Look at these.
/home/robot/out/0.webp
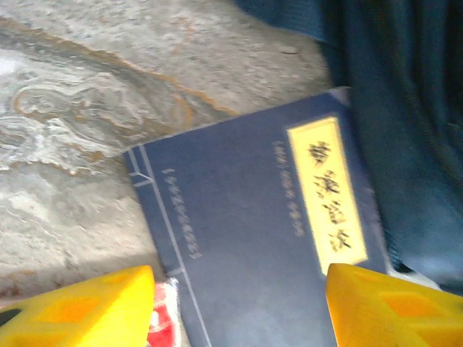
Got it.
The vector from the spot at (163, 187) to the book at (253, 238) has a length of 5.5cm.
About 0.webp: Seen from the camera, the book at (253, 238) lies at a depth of 15.2cm.
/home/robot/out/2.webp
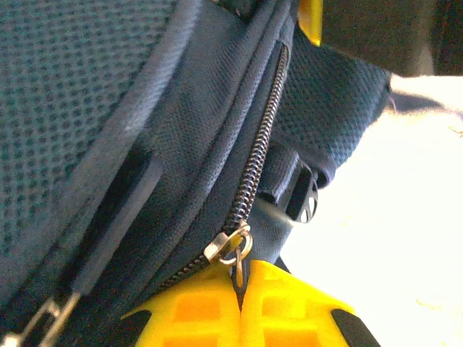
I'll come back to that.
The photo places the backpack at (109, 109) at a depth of 7.2cm.
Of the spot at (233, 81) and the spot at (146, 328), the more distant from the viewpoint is the spot at (233, 81).
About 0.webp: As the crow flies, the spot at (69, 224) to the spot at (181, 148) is 6.4cm.
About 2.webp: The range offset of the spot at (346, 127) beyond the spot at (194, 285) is 3.7cm.
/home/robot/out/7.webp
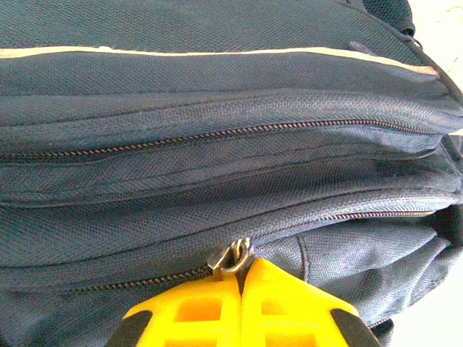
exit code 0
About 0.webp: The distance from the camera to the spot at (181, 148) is 13.7cm.
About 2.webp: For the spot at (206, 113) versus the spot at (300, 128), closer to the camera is the spot at (206, 113).
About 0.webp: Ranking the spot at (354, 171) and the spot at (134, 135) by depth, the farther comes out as the spot at (354, 171).
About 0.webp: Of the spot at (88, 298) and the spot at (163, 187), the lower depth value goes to the spot at (88, 298).
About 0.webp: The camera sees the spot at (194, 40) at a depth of 14.5cm.
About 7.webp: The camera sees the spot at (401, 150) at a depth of 12.0cm.
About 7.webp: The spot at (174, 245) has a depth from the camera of 8.5cm.
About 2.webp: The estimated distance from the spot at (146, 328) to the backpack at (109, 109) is 5.2cm.
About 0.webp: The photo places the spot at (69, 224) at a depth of 13.3cm.
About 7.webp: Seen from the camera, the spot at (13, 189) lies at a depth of 8.1cm.
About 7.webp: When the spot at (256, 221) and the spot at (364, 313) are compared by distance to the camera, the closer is the spot at (256, 221).
